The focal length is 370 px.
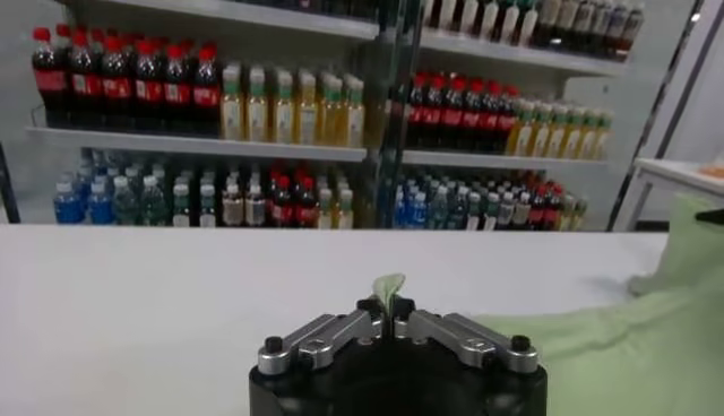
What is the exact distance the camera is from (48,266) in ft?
1.068

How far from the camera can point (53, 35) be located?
36.66 inches

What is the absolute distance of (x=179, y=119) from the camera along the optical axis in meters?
1.033

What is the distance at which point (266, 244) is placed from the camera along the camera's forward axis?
1.337 feet

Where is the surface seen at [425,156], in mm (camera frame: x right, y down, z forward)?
(207, -186, 1212)

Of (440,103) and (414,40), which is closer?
(414,40)

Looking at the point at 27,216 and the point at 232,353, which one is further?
the point at 27,216

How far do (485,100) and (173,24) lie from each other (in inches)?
40.96

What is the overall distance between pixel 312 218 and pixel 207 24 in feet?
2.338

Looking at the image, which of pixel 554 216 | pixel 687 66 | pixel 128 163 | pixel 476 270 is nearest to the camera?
pixel 476 270

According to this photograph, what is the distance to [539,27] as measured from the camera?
1.230 m

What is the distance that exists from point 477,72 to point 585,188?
662 millimetres

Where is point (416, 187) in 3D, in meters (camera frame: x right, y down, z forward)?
(0.200, -0.098, 1.366)

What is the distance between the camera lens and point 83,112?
3.177 feet

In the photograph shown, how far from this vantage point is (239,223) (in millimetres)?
1167

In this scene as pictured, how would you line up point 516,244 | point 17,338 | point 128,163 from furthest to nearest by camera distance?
point 128,163
point 516,244
point 17,338

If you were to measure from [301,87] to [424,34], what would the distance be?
0.388 m

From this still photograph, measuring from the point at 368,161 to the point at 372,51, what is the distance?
1.090 feet

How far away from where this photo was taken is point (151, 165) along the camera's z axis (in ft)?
3.874

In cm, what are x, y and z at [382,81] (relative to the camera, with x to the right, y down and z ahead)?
(5.9, -37.6, 106.3)

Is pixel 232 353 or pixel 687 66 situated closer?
pixel 232 353

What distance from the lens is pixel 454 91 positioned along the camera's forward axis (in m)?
1.220

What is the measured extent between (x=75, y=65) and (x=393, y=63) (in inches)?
31.62
